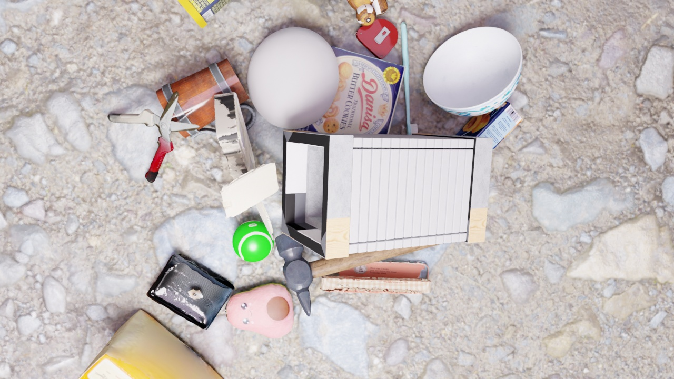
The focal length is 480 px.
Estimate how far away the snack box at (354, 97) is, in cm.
74.6
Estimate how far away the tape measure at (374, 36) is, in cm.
74.4
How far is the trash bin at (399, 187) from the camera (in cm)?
66.3
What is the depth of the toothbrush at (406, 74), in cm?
76.2
